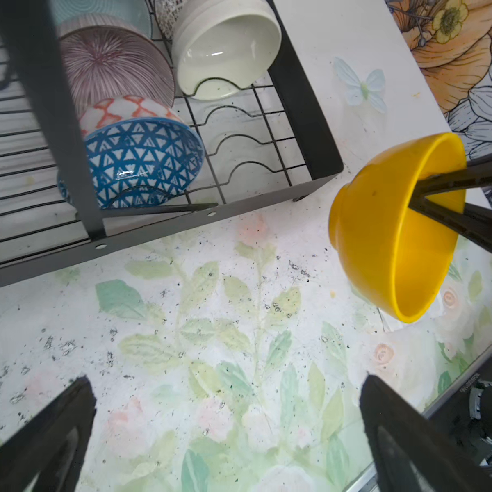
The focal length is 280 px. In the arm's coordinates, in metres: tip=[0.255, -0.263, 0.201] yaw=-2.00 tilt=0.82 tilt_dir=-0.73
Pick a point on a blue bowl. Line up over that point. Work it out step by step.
Blue bowl: at (146, 154)
Going straight down, the gripper lands at: (167, 354)
Error right in the image: about -0.035 m
Error up in the image: about 0.175 m
Image right, in the arm's axes = (cos(yaw), sin(yaw)) = (cos(-2.00), sin(-2.00)) = (-0.416, -0.909)
Image up, in the arm's axes = (-sin(yaw), cos(yaw)) = (0.909, -0.416)
Move = error right * image right + error up * image up = -0.035 * (-0.416, -0.909) + 0.175 * (0.909, -0.416) = (0.174, -0.041) m
Target = tip + move = (0.255, -0.263) + (0.174, -0.041) = (0.429, -0.304) m
Length of the move = sqrt(0.174^2 + (-0.041)^2) = 0.179 m
Lined up before moving (within 0.02 m)? 0.179 >= 0.02, so no
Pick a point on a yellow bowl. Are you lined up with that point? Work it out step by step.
Yellow bowl: at (395, 248)
Going straight down, the gripper lands at: (167, 354)
Error right in the image: about 0.096 m
Error up in the image: about 0.058 m
Image right, in the arm's axes = (cos(yaw), sin(yaw)) = (cos(-2.00), sin(-2.00)) = (-0.416, -0.909)
Image up, in the arm's axes = (-sin(yaw), cos(yaw)) = (0.909, -0.416)
Move = error right * image right + error up * image up = 0.096 * (-0.416, -0.909) + 0.058 * (0.909, -0.416) = (0.013, -0.111) m
Target = tip + move = (0.255, -0.263) + (0.013, -0.111) = (0.268, -0.374) m
Length of the move = sqrt(0.013^2 + (-0.111)^2) = 0.112 m
Lined up (within 0.02 m)? 0.112 >= 0.02, so no
